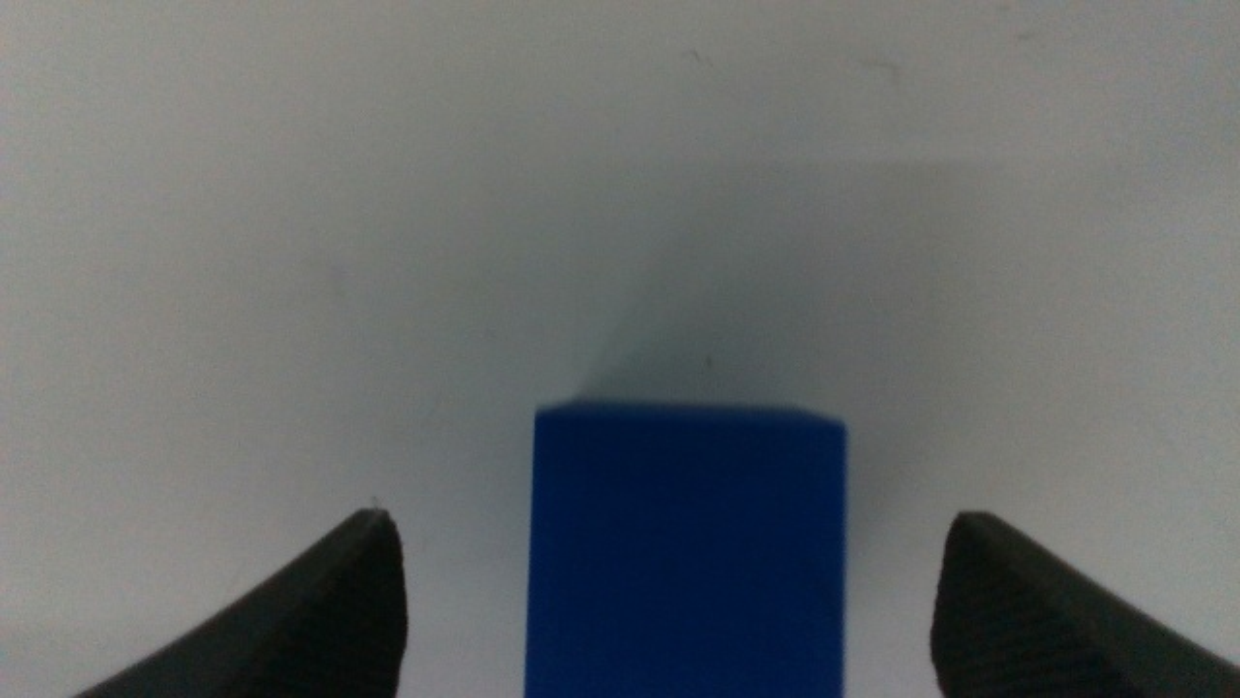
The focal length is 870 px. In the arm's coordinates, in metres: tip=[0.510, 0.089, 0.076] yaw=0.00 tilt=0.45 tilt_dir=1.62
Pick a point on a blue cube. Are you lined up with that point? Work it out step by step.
Blue cube: at (690, 549)
Going straight down, the gripper lands at: (659, 574)
Gap right in the picture ≈ 0.005 m
Gap up in the picture ≈ 0.004 m
Picture right, in the arm's axes = (cos(yaw), sin(yaw)) = (cos(0.00), sin(0.00)) = (1.000, 0.000)
Picture up, in the arm's axes = (-sin(yaw), cos(yaw)) = (0.000, 1.000)
Move = gap right * picture right + gap up * picture up = 0.005 * (1.000, 0.000) + 0.004 * (0.000, 1.000) = (0.005, 0.004) m
Goal = tip + move = (0.510, 0.089) + (0.005, 0.004) = (0.515, 0.093) m
Length of the move = sqrt(0.005^2 + 0.004^2) = 0.006 m
Lined up (within 0.02 m)? 0.006 < 0.02, so yes
